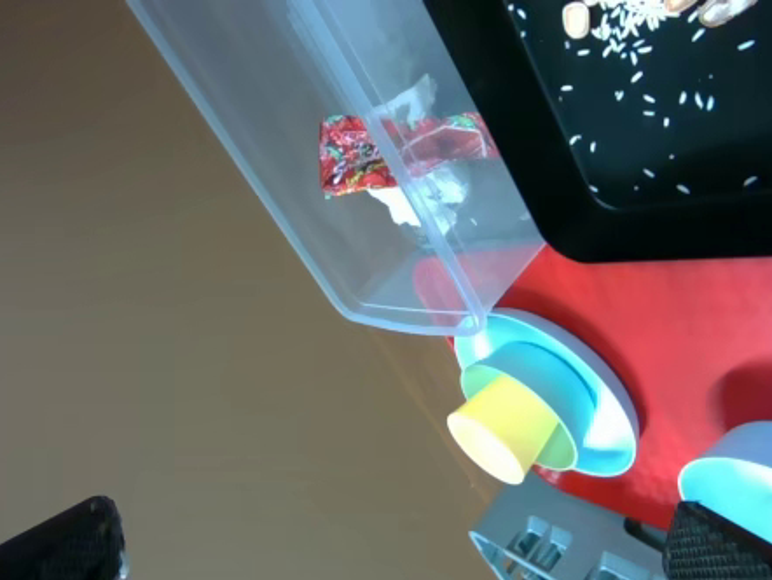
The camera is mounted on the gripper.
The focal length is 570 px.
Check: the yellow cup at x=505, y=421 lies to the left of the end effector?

no

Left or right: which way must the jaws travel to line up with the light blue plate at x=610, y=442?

That's right.

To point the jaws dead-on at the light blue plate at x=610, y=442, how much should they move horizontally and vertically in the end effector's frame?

Move 177 mm to the right and 220 mm down.

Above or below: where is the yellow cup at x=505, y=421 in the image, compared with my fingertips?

The yellow cup at x=505, y=421 appears above the fingertips in the image.

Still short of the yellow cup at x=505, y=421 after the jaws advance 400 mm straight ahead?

no

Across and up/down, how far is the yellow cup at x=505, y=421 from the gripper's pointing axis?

To line the gripper up with the yellow cup at x=505, y=421 in its own frame, it should move 84 mm to the right and 185 mm down.

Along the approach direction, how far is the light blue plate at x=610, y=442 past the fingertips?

About 309 mm along the axis.

